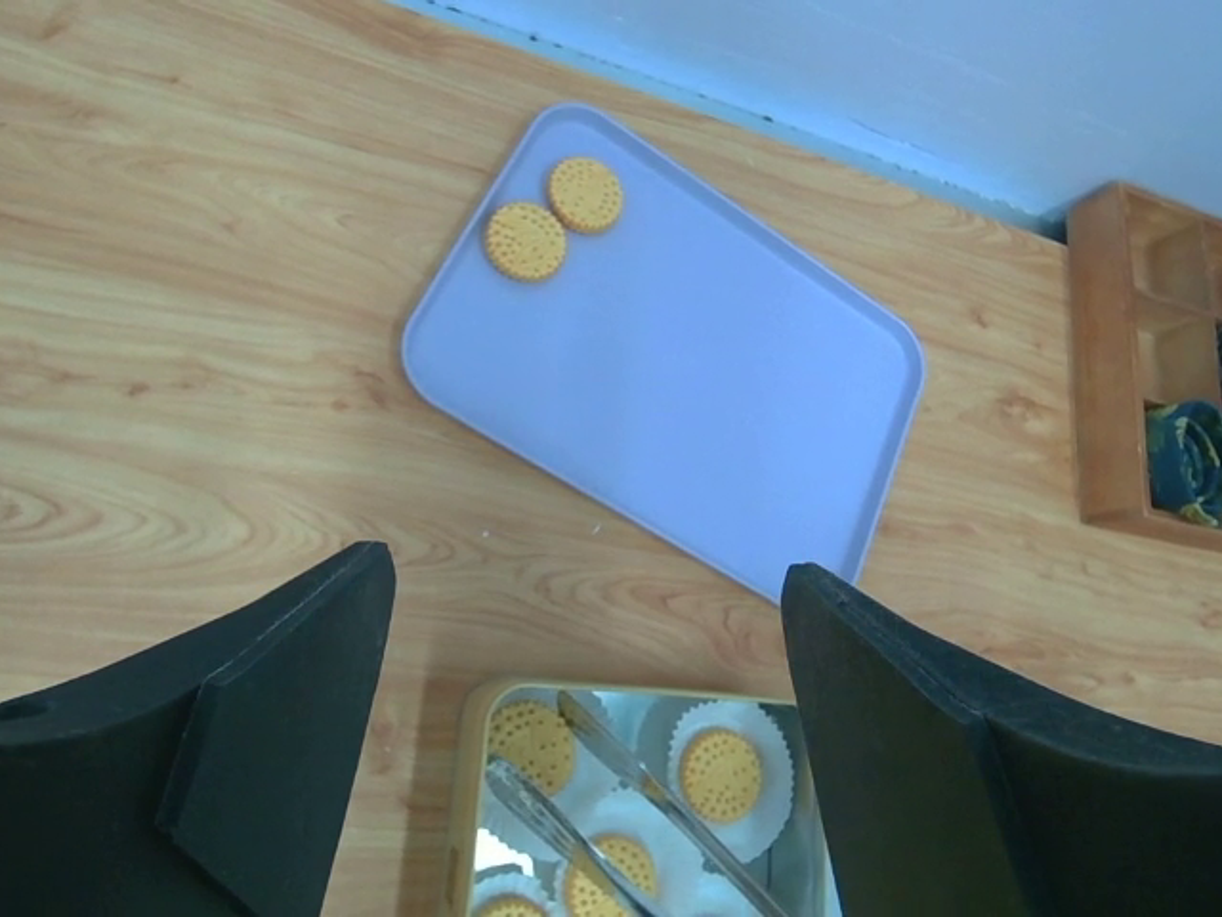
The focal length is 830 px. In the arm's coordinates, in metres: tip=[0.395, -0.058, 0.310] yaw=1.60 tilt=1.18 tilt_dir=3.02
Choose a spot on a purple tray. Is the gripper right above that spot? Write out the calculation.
Purple tray: at (688, 373)
Where the gripper would land: (391, 653)
Offset right in the picture ≈ 0.164 m
Offset up in the picture ≈ 0.173 m
Picture right, in the arm's axes = (cos(yaw), sin(yaw)) = (cos(1.60), sin(1.60)) = (-0.029, 1.000)
Picture up, in the arm's axes = (-sin(yaw), cos(yaw)) = (-1.000, -0.029)
Move = offset right × picture right + offset up × picture up = 0.164 × (-0.029, 1.000) + 0.173 × (-1.000, -0.029) = (-0.178, 0.159) m
Goal = tip + move = (0.395, -0.058) + (-0.178, 0.159) = (0.217, 0.101) m
Distance to move = √((-0.178)² + 0.159²) = 0.239 m
Lined up (within 0.02 m)? 0.239 ≥ 0.02, so no
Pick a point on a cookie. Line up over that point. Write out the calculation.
Cookie: at (581, 190)
Where the gripper would land: (391, 653)
Offset right in the picture ≈ 0.087 m
Offset up in the picture ≈ 0.276 m
Picture right, in the arm's axes = (cos(yaw), sin(yaw)) = (cos(1.60), sin(1.60)) = (-0.029, 1.000)
Picture up, in the arm's axes = (-sin(yaw), cos(yaw)) = (-1.000, -0.029)
Move = offset right × picture right + offset up × picture up = 0.087 × (-0.029, 1.000) + 0.276 × (-1.000, -0.029) = (-0.279, 0.079) m
Goal = tip + move = (0.395, -0.058) + (-0.279, 0.079) = (0.116, 0.021) m
Distance to move = √((-0.279)² + 0.079²) = 0.290 m
Lined up before moving (within 0.02 m)? 0.290 ≥ 0.02, so no
